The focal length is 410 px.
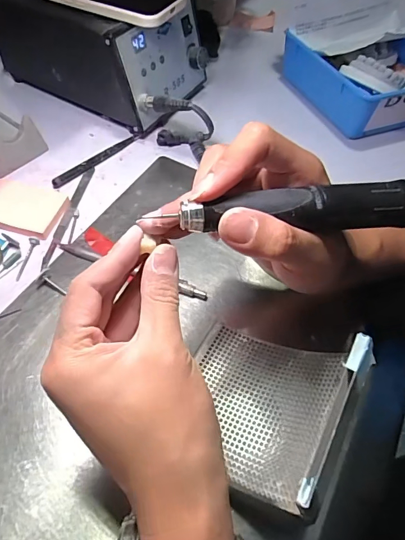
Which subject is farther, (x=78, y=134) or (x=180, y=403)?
(x=78, y=134)

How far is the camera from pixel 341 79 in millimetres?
449

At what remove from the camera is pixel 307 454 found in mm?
233

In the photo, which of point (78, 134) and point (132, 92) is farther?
point (78, 134)

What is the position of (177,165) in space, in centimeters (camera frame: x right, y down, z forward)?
(-2.8, -11.5, 43.9)

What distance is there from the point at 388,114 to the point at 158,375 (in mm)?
430

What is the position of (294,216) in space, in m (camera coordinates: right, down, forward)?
(0.046, -0.028, 0.208)

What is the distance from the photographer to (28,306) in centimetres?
32.4

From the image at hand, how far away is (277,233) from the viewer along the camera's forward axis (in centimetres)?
19.8

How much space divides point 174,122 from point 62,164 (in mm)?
145

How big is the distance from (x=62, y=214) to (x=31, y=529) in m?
0.247

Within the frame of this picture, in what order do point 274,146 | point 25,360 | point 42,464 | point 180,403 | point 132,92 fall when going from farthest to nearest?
point 132,92 > point 25,360 > point 42,464 > point 274,146 > point 180,403

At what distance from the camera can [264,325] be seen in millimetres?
337

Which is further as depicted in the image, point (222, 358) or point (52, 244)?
point (52, 244)

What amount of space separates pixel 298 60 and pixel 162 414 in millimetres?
488

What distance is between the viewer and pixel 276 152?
209 millimetres

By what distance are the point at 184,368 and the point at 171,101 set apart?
311 mm

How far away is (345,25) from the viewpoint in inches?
20.44

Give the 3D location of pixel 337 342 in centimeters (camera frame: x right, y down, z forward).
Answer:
(10.4, 5.5, 32.8)

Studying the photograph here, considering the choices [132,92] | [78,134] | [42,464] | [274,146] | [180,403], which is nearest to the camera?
[180,403]

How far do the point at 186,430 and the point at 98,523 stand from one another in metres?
0.117

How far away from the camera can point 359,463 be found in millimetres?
291

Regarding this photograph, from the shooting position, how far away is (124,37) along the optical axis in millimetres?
387
